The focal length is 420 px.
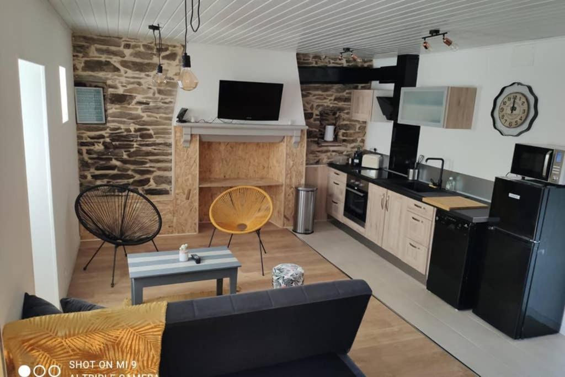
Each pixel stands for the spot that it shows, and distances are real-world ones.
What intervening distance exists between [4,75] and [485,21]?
316cm

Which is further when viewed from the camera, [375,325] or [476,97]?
[476,97]

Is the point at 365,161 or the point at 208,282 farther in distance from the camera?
the point at 365,161

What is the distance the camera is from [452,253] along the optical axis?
13.3 ft

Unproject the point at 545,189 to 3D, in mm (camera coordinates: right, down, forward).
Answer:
(2066, 9, 3340)

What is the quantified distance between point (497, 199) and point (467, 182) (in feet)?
3.27

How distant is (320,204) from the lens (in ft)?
21.8

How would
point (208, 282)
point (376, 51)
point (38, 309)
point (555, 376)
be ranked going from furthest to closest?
point (376, 51)
point (208, 282)
point (555, 376)
point (38, 309)

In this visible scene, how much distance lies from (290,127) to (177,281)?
9.97 ft

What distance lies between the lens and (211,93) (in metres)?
5.63

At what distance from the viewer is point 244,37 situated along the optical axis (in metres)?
4.77

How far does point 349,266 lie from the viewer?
5039 mm

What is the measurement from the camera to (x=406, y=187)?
16.5ft

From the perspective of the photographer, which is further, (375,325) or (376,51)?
(376,51)

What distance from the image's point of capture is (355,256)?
5.36 m

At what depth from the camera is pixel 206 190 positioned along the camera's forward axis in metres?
6.29

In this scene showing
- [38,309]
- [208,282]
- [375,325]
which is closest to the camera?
[38,309]

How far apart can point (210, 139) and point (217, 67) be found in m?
0.97

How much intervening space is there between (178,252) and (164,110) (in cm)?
247

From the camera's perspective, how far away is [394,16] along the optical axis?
10.5 feet

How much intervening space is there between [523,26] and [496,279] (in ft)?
6.91

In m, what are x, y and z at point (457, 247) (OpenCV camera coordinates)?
(1.64, 0.55, 4.00)

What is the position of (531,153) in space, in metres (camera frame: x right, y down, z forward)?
(2.06, -0.29, 3.51)
